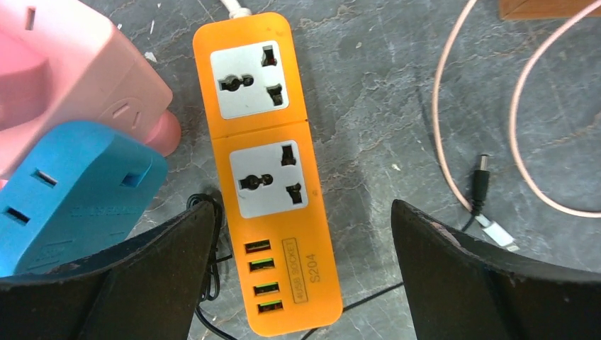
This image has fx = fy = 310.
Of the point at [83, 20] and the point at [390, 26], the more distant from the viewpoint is the point at [390, 26].
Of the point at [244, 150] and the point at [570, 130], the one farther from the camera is the point at [570, 130].
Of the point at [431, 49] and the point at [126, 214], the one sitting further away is the point at [431, 49].
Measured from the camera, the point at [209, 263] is 17.8cm away.
